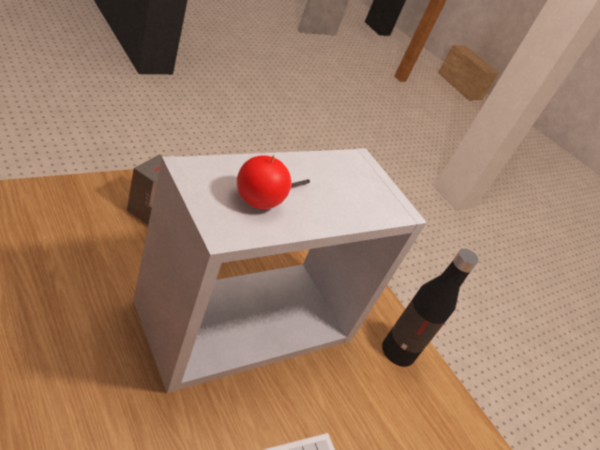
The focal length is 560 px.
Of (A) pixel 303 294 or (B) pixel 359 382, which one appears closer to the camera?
(B) pixel 359 382

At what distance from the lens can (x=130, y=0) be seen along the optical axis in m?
2.496

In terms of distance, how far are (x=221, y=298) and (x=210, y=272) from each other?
278mm

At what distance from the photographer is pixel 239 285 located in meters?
0.892

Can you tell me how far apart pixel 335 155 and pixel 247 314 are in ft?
0.906

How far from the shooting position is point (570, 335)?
7.172 feet

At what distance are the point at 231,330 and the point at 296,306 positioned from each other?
0.405 feet

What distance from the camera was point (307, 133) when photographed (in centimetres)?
265.0

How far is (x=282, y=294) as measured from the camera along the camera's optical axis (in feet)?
2.974

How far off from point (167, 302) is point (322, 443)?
27.5 cm

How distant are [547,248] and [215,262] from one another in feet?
7.759

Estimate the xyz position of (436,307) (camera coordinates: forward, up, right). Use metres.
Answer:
(0.806, -0.119, 0.197)

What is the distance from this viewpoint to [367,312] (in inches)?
33.49

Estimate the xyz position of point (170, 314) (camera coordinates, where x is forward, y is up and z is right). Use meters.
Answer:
(0.696, -0.110, -0.159)

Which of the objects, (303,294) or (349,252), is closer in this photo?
(349,252)

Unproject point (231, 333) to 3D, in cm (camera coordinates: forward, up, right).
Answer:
(82.1, -15.8, -10.0)

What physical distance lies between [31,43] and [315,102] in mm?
1320

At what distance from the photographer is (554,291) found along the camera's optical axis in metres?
2.366

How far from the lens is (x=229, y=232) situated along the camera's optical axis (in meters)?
0.603

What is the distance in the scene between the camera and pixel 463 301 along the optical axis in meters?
2.129
